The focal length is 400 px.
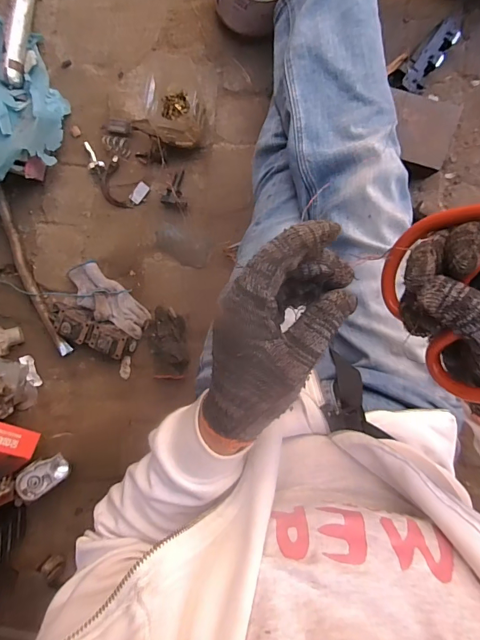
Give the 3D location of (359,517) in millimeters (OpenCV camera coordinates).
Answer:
(82, 135, 282)

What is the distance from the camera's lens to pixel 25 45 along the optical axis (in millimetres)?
772

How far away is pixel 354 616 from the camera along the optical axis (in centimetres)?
22.9

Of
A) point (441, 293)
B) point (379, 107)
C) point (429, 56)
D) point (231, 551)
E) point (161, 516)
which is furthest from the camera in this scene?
point (429, 56)

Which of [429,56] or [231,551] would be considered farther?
[429,56]

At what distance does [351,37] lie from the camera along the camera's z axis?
0.553m

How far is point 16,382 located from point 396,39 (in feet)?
3.515

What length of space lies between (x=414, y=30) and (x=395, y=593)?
2.916 feet

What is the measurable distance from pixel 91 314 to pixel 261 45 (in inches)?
25.54

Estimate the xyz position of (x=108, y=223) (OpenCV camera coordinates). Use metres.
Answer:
(-0.291, -0.214, 0.854)

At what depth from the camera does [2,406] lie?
0.844 m

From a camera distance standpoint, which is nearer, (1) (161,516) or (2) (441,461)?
(1) (161,516)

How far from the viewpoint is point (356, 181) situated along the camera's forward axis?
0.515m

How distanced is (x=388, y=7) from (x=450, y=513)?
879mm

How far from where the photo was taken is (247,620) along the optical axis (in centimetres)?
22.1

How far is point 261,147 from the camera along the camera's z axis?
0.644 m

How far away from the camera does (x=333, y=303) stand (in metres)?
0.251

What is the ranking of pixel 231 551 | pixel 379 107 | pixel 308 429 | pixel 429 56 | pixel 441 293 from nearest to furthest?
pixel 441 293 < pixel 231 551 < pixel 308 429 < pixel 379 107 < pixel 429 56

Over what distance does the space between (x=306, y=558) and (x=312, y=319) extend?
0.146 meters

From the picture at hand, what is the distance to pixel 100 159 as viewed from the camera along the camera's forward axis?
817 millimetres

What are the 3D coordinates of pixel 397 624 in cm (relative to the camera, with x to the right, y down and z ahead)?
(8.6, 16.6, 22.7)

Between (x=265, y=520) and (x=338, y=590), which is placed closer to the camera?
(x=338, y=590)

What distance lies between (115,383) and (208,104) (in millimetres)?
641
